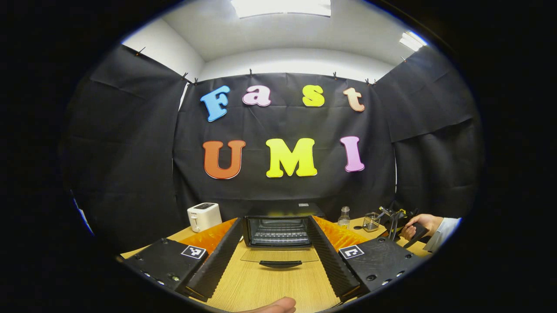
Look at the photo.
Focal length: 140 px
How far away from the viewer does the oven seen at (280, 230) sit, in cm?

roughly 58.5cm

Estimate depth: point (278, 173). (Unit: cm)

roughly 86.7cm

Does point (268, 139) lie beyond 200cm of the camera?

no

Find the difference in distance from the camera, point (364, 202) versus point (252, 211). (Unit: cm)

roughly 26.2cm

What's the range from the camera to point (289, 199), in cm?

roughly 82.4cm

